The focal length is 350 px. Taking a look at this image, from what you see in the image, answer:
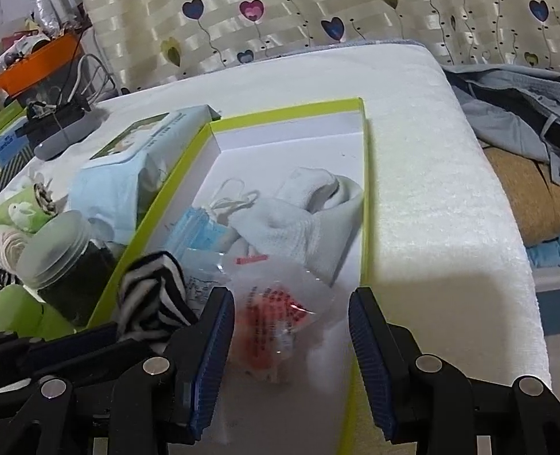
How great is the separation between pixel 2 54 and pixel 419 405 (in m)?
1.156

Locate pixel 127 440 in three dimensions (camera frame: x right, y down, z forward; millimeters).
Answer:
(-30, 42, 55)

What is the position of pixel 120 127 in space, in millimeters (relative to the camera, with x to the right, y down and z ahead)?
(-265, -162, 524)

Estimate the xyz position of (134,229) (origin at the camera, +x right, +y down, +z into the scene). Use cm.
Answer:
(-10.4, 0.2, 23.9)

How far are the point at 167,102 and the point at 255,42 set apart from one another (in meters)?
0.285

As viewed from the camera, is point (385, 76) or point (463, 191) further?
point (385, 76)

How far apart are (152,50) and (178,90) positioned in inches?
9.44

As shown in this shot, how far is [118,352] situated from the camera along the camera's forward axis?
5.14 inches

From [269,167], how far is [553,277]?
0.539 m

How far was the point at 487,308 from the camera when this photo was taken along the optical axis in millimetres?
157

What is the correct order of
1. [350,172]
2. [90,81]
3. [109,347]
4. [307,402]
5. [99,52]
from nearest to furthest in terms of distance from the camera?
[109,347] < [307,402] < [350,172] < [99,52] < [90,81]

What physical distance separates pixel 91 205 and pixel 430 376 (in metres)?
0.264

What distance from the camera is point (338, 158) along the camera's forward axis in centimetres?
28.2

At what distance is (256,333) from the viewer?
0.443ft

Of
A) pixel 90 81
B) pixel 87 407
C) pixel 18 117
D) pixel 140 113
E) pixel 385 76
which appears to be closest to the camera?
pixel 87 407

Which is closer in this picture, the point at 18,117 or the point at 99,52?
the point at 18,117

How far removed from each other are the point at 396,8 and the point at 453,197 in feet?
1.864

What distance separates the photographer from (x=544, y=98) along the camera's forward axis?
0.455m

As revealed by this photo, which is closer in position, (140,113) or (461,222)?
(461,222)

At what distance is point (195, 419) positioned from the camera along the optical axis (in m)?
0.068

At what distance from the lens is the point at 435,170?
0.243m

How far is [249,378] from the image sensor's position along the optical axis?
0.555ft

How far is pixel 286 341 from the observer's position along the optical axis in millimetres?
136
